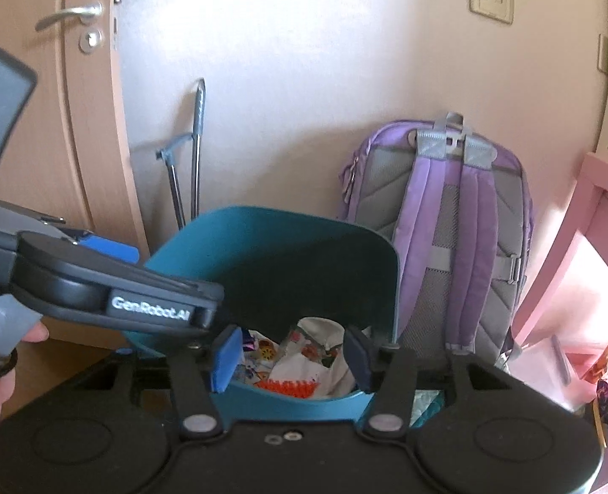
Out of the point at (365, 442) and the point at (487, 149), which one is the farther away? point at (487, 149)
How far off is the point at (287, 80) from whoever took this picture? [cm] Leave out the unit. 50.2
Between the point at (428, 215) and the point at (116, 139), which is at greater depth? point at (116, 139)
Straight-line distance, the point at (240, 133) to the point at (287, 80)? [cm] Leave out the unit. 13.9
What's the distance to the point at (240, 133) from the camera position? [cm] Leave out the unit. 57.4
